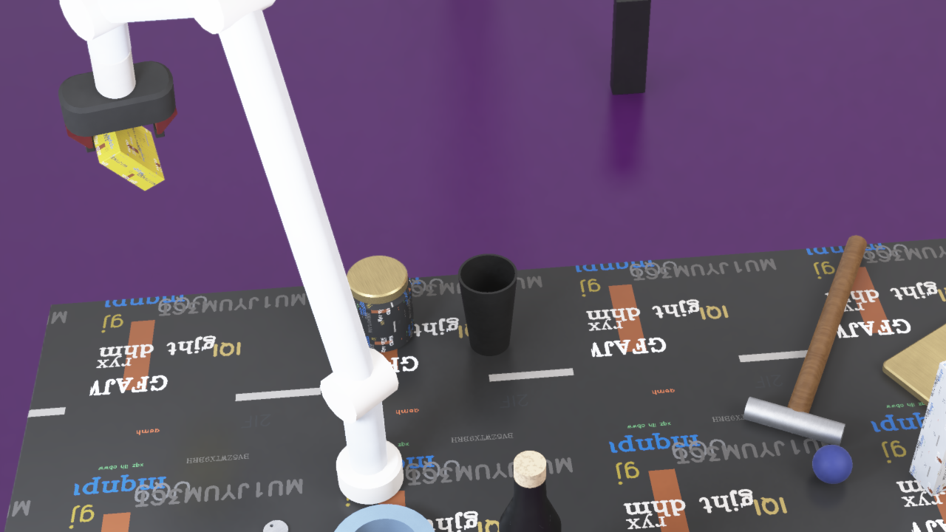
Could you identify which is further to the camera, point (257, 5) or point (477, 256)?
point (477, 256)

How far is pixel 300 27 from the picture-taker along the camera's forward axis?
11.926ft

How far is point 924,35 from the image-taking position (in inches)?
138.80

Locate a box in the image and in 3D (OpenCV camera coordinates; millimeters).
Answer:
(131,156), at (-375, -121, 1550)

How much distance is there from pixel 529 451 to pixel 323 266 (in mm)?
270

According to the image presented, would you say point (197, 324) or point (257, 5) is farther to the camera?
point (197, 324)

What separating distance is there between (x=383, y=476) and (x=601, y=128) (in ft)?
6.146

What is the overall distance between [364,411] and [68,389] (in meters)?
0.445

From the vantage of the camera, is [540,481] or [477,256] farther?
[477,256]

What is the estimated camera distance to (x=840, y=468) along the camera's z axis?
152.6cm

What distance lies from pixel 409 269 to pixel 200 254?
45.1cm

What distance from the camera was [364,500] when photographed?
1.544m

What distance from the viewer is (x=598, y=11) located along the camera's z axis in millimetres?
3650

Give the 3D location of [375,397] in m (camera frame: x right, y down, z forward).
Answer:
(-0.101, 0.136, 1.453)

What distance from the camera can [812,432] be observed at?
158.6 cm

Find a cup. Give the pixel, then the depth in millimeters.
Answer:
(488, 307), 1646 millimeters

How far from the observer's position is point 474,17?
3.646m

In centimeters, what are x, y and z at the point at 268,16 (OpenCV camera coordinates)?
(-53.3, -65.0, 367.8)

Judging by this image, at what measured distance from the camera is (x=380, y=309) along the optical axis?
1667 millimetres
